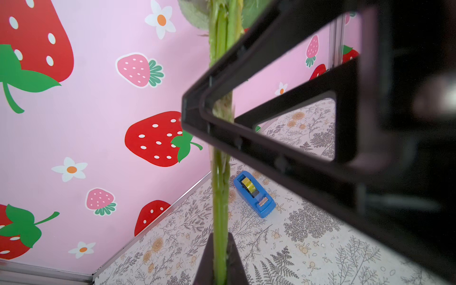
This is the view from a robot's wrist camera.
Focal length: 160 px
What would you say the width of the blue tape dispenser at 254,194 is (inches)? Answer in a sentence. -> Measured across, the blue tape dispenser at 254,194 comes to 2.2 inches.
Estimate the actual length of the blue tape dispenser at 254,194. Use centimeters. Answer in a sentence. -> Measured along its longest side, the blue tape dispenser at 254,194 is about 12.1 centimeters.
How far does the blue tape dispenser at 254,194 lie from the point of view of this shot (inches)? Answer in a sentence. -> From the lens, the blue tape dispenser at 254,194 is about 15.7 inches away.
